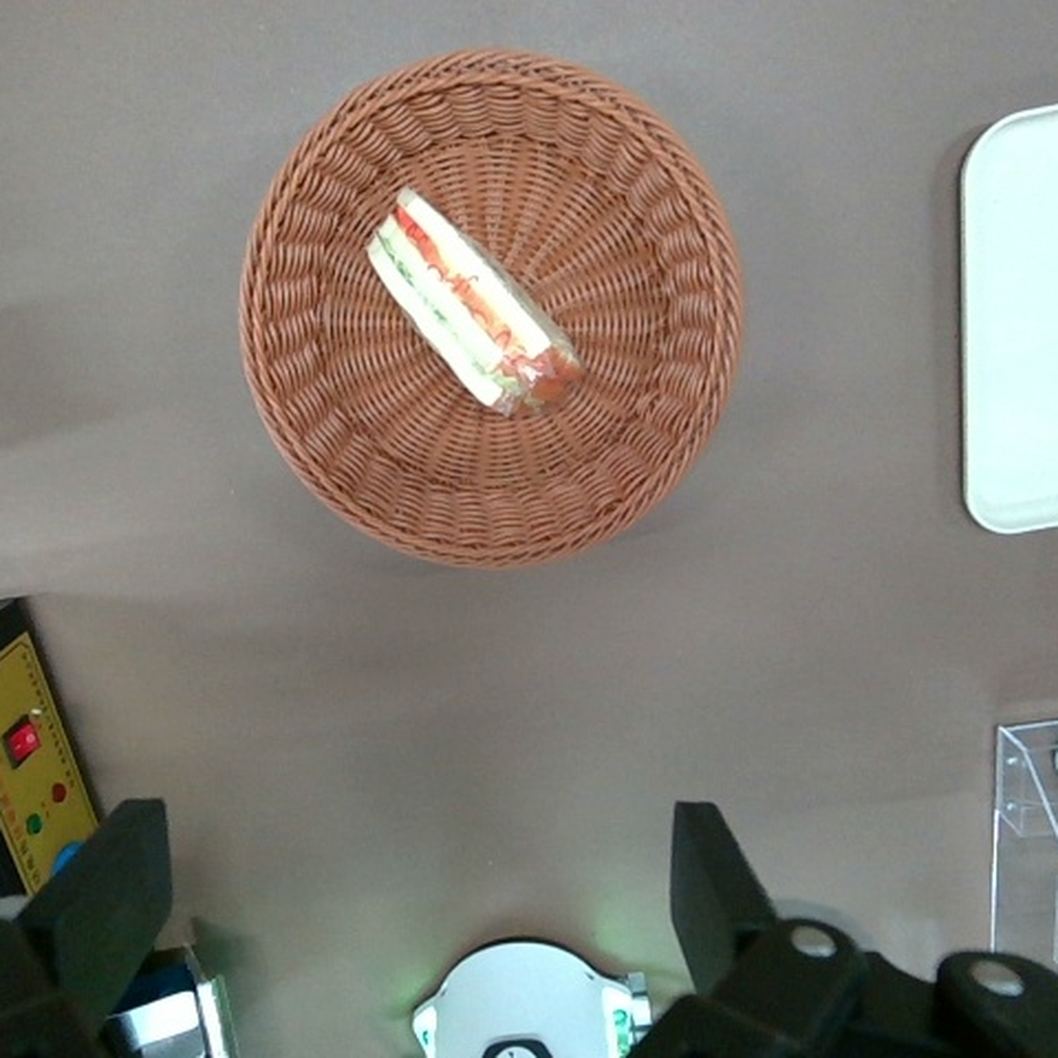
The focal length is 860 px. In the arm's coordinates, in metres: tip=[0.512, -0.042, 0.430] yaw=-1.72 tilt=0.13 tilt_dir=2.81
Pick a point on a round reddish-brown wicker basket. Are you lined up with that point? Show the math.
Round reddish-brown wicker basket: at (333, 441)
Going straight down, the gripper lands at: (483, 434)
Gap right in the image ≈ -0.095 m
Gap up in the image ≈ -0.001 m
Image right, in the arm's axes = (cos(yaw), sin(yaw)) = (cos(-1.72), sin(-1.72)) = (-0.149, -0.989)
Image up, in the arm's axes = (-sin(yaw), cos(yaw)) = (0.989, -0.149)
Move = gap right × image right + gap up × image up = -0.095 × (-0.149, -0.989) + (-0.001) × (0.989, -0.149) = (0.013, 0.094) m
Goal = tip + move = (0.512, -0.042) + (0.013, 0.094) = (0.525, 0.052) m
Length of the move = √(0.013² + 0.094²) = 0.095 m
Lined up (within 0.02 m)? 0.095 ≥ 0.02, so no
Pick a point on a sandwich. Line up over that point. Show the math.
Sandwich: at (474, 309)
Going straight down, the gripper lands at: (483, 434)
Gap right in the image ≈ -0.001 m
Gap up in the image ≈ 0.083 m
Image right, in the arm's axes = (cos(yaw), sin(yaw)) = (cos(-1.72), sin(-1.72)) = (-0.149, -0.989)
Image up, in the arm's axes = (-sin(yaw), cos(yaw)) = (0.989, -0.149)
Move = gap right × image right + gap up × image up = -0.001 × (-0.149, -0.989) + 0.083 × (0.989, -0.149) = (0.082, -0.011) m
Goal = tip + move = (0.512, -0.042) + (0.082, -0.011) = (0.594, -0.053) m
Length of the move = √(0.082² + (-0.011)²) = 0.083 m
Lined up before the move (within 0.02 m)? 0.083 ≥ 0.02, so no
